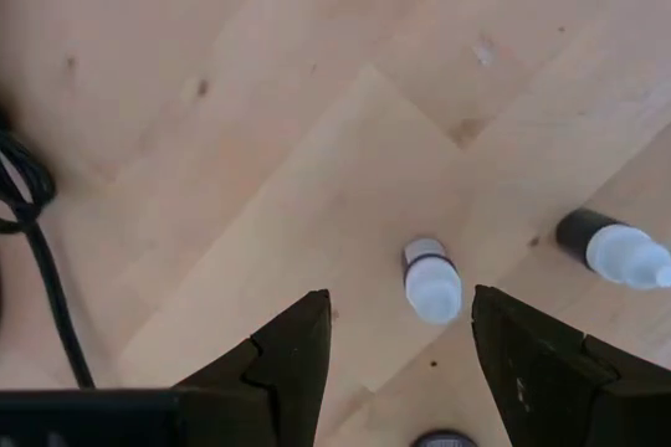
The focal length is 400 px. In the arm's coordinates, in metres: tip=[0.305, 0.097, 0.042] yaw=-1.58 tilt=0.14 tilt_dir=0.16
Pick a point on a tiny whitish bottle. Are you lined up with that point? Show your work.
Tiny whitish bottle: at (433, 279)
Where the gripper would land: (390, 247)
Error right in the picture ≈ 0.012 m
Error up in the picture ≈ -0.002 m
Picture right, in the arm's axes = (cos(yaw), sin(yaw)) = (cos(-1.58), sin(-1.58)) = (-0.009, -1.000)
Picture up, in the arm's axes = (-sin(yaw), cos(yaw)) = (1.000, -0.009)
Move = error right · picture right + error up · picture up = 0.012 · (-0.009, -1.000) + (-0.002) · (1.000, -0.009) = (-0.002, -0.012) m
Target = tip + move = (0.305, 0.097) + (-0.002, -0.012) = (0.303, 0.085) m
Distance to move = √((-0.002)² + (-0.012)²) = 0.012 m
Lined up (within 0.02 m)? 0.012 < 0.02, so yes
